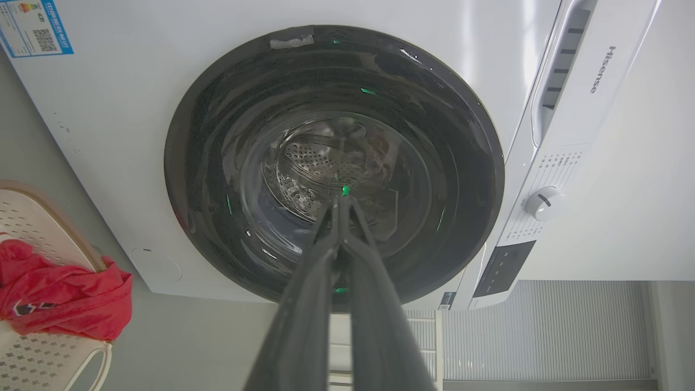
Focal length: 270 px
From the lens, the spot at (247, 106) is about 0.34 m away.
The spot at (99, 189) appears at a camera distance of 0.47 m.
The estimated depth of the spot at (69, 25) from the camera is 0.32 m.
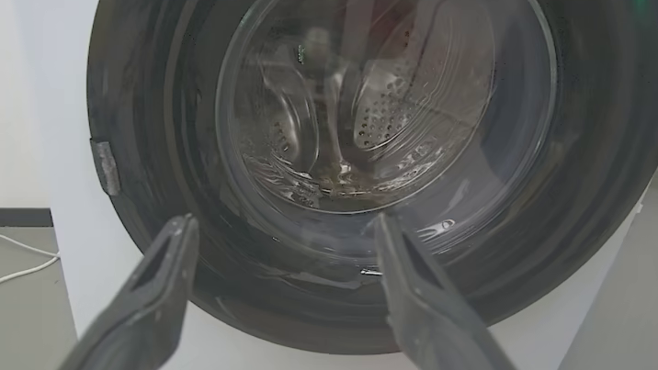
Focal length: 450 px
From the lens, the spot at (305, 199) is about 0.48 m away.
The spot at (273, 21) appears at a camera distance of 0.38 m.
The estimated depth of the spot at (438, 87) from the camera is 0.46 m.
